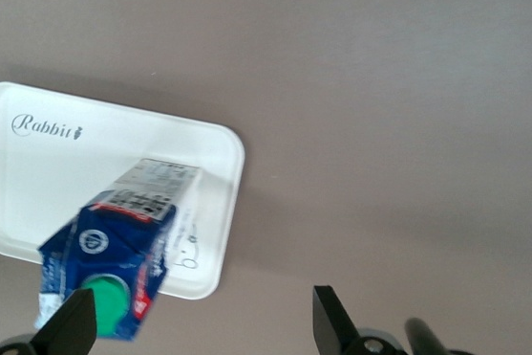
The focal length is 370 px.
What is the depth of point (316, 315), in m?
0.143
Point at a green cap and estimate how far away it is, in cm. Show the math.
Position in the image: (113, 299)
Opposite edges: (100, 276), (117, 324)
Size in pixels = √((117 − 100)² + (324 − 276)²) = 51 px
Real size ≈ 3.3 cm
Depth = focal length × real size / size in pixels = 370 × 3.3 / 51 = 23.9 cm
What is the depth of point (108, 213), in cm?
26.7
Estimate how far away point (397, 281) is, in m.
0.425
